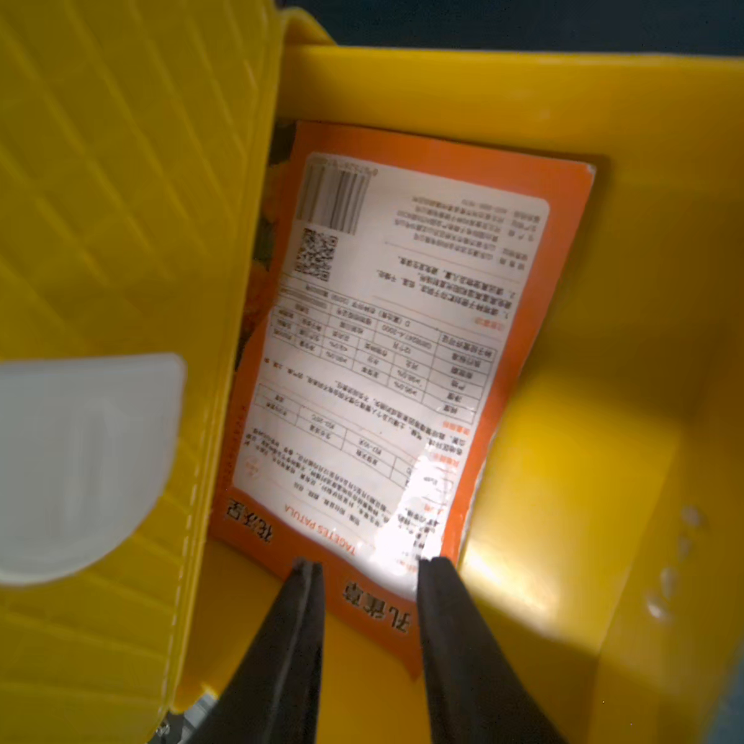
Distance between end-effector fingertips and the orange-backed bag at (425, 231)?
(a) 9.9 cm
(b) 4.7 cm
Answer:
(a) 9.9 cm
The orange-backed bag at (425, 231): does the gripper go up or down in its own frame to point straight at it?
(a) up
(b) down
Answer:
(a) up
